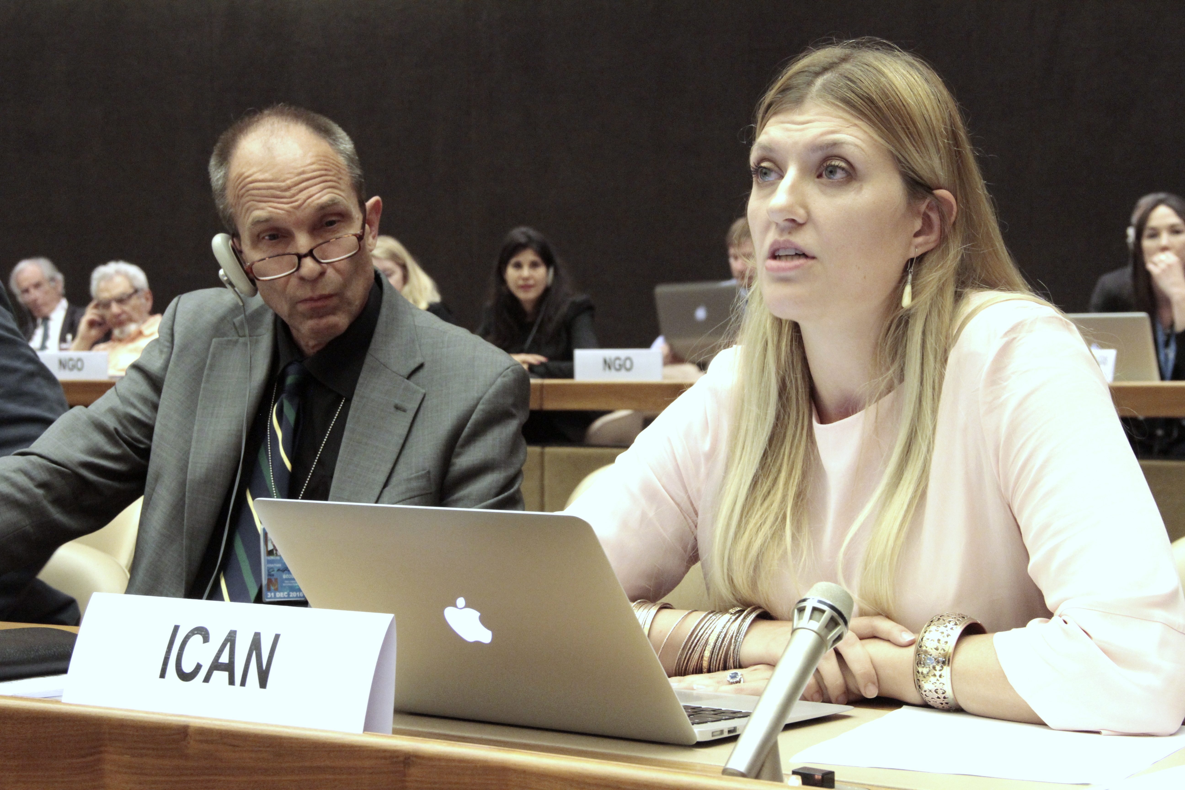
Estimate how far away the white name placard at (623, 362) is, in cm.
447.3
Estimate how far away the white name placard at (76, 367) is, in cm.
463.7
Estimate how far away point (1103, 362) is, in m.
3.773
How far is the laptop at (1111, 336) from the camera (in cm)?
387.9
